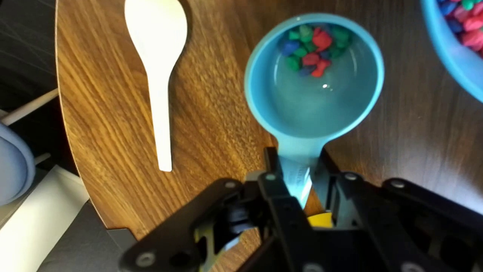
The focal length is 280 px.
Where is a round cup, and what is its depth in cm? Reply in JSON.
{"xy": [309, 108], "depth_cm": 16.6}
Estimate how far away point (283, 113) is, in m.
0.164
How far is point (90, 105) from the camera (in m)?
0.215
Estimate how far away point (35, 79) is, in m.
1.431
